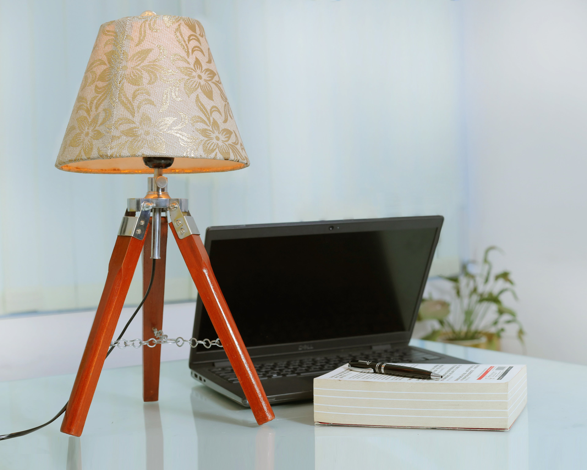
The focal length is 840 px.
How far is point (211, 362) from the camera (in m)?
1.178
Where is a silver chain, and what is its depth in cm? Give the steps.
Position in the image: (165, 341)
Endpoints: (110, 343), (219, 341)
Span in pixels = √((219 - 110)² + (343 - 341)²) = 109 px
True span ≈ 13.3 cm
Depth = focal length × true span / span in pixels = 840 × 13.3 / 109 = 102.5 cm
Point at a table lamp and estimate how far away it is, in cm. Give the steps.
Position in the image: (155, 137)
Endpoints: (149, 14), (155, 398)
Span in pixels = √((155 - 149)² + (398 - 14)²) = 384 px
True span ≈ 43.2 cm
Depth = focal length × true span / span in pixels = 840 × 43.2 / 384 = 94.5 cm
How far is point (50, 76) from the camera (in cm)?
149.9
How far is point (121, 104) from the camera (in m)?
0.917
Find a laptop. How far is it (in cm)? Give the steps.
Position in the image: (316, 300)
Endpoints: (196, 337), (431, 262)
Span in pixels = √((431 - 196)² + (337 - 262)²) = 247 px
True span ≈ 35.2 cm
Depth = focal length × true span / span in pixels = 840 × 35.2 / 247 = 119.7 cm
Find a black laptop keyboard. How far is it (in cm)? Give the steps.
Position in the image: (326, 363)
Endpoints: (211, 370), (438, 356)
Span in pixels = √((438 - 211)² + (370 - 356)²) = 227 px
True span ≈ 32.1 cm
Depth = focal length × true span / span in pixels = 840 × 32.1 / 227 = 118.8 cm
